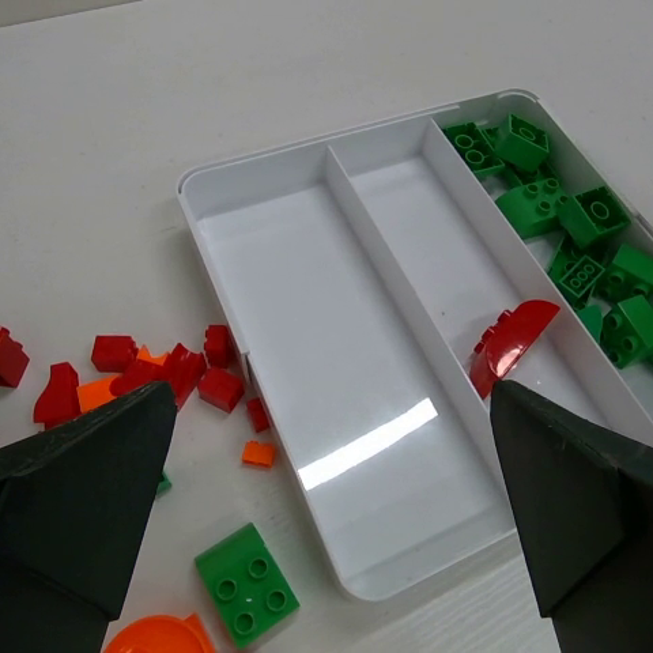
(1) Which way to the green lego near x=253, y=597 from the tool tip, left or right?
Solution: Left
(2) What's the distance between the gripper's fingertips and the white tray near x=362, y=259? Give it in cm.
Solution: 21.6 centimetres
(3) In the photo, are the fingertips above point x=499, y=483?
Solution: Yes
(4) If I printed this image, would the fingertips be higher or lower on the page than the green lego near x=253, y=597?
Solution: Higher
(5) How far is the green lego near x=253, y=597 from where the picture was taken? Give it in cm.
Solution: 23.9 centimetres
